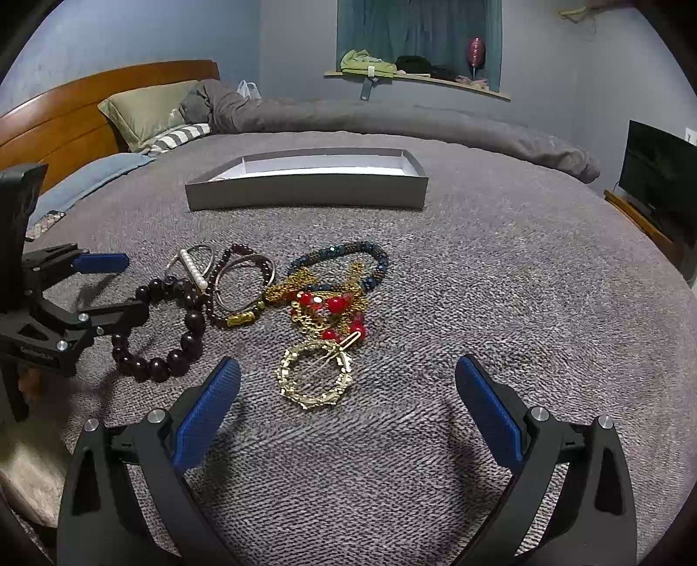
The z-distance from the camera to the spot at 335,142 is 654 millimetres.
The z-distance from the camera to the spot at 540,137 is 638 millimetres.
The z-distance from the camera to the spot at 384,106 is 763 millimetres.
The z-distance from the camera to the spot at 478,320 is 151 millimetres.
The z-distance from the camera to the spot at 455,204 is 293 millimetres.
The z-distance from the camera to the spot at 479,399 is 84 millimetres.
